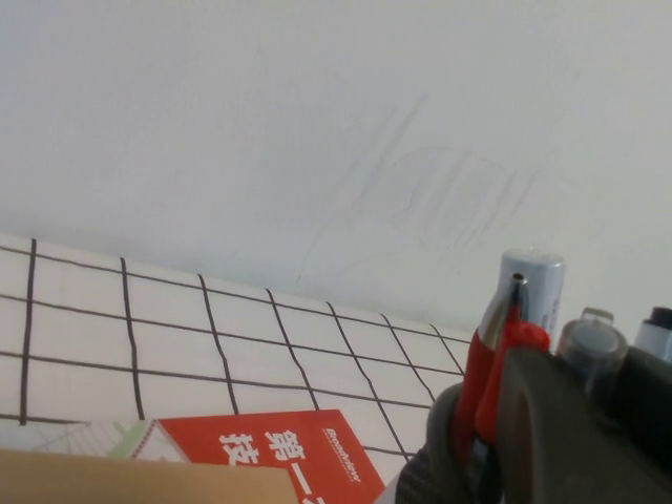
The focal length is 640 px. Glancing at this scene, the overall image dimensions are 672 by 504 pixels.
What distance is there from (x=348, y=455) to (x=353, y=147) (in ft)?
0.597

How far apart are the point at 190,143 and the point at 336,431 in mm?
172

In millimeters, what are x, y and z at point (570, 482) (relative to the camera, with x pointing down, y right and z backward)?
(25, 26, -71)

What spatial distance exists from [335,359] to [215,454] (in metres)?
0.138

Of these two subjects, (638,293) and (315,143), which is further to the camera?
(638,293)

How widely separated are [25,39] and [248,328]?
183 millimetres

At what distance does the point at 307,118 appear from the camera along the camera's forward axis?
36.3 cm

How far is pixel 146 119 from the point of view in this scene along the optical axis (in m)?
0.336

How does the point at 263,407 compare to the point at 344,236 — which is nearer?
the point at 263,407

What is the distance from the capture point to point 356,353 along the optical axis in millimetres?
397

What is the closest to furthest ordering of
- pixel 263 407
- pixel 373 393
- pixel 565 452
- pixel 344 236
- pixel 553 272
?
pixel 565 452 < pixel 553 272 < pixel 263 407 < pixel 373 393 < pixel 344 236

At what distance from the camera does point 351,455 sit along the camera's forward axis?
28.9 centimetres

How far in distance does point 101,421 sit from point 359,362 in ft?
0.560

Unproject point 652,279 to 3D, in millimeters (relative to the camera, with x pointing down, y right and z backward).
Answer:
(18, 264, -540)

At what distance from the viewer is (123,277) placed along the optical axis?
353mm

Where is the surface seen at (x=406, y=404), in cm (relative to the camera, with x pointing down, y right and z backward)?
(8.6, 4.0, -37.3)

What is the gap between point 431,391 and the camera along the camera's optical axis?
0.401m

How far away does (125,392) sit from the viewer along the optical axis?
278 mm

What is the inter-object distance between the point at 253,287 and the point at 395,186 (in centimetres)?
11.1

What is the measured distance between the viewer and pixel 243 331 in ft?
1.179

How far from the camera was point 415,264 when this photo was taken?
44.8cm

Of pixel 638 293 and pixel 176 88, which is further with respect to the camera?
pixel 638 293

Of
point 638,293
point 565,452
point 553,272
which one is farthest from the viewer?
point 638,293
